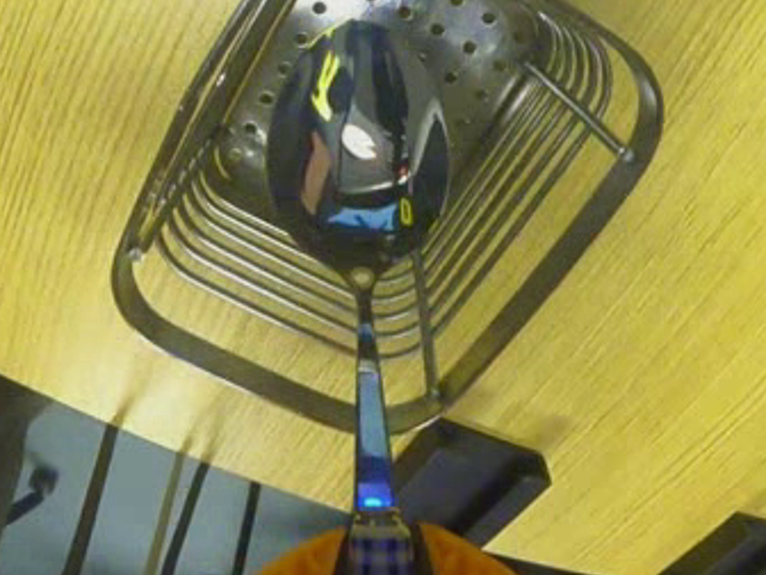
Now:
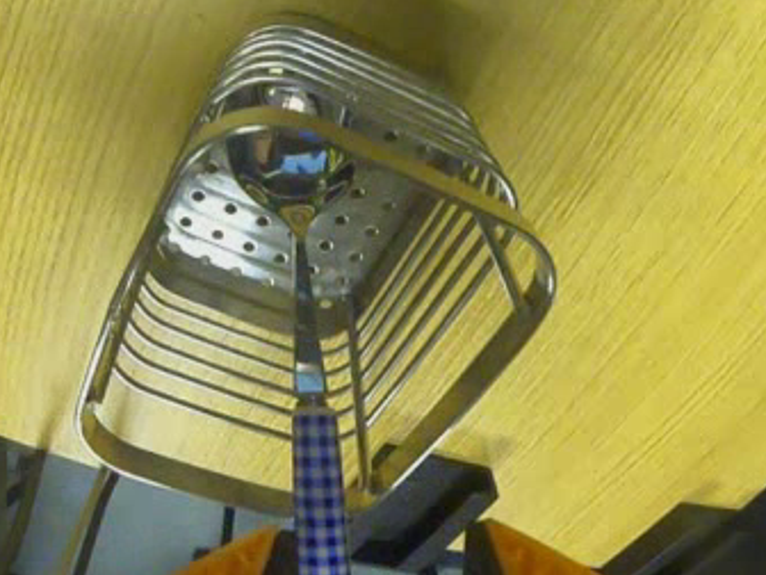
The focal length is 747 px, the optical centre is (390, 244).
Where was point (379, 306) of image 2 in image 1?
[438, 248]
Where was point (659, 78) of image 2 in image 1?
[734, 23]
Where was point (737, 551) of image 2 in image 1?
out of view
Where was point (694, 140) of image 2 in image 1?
out of view
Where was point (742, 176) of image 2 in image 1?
out of view
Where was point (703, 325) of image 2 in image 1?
out of view
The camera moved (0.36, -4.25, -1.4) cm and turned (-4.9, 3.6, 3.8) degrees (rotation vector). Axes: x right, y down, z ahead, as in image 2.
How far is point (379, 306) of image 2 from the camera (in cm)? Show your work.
Match in image 1: (438, 248)
Lens distortion: too large to triangulate
Depth ≈ 24.6 cm
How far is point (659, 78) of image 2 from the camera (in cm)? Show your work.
Match in image 1: (734, 23)
Lens distortion: too large to triangulate
Depth ≈ 21.4 cm
